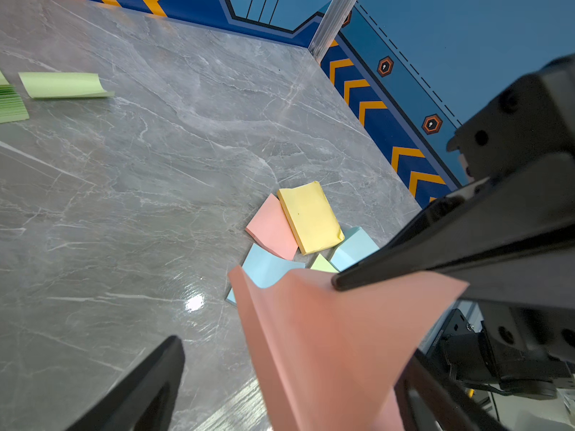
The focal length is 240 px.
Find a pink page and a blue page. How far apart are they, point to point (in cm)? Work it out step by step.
Pink page: at (267, 228), depth ≈ 34.0 cm
Blue page: at (358, 246), depth ≈ 37.7 cm
Difference in the image plane ≈ 14.2 cm
Depth difference = 37.7 - 34.0 = 3.7 cm
Distance = √(difference in the image plane² + depth difference²) = √(14.2² + 3.7²) = 14.7 cm
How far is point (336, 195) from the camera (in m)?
0.464
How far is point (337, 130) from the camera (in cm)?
58.2
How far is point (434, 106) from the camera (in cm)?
59.9
